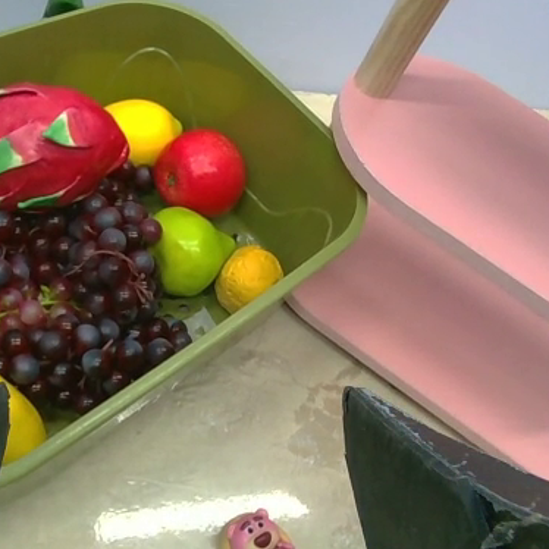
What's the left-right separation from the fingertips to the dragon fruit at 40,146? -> For the fingers to line up with the dragon fruit, the hand should shift 104 millimeters left.
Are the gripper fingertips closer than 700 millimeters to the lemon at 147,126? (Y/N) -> Y
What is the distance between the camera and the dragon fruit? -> The distance from the camera to the dragon fruit is 396 millimeters.
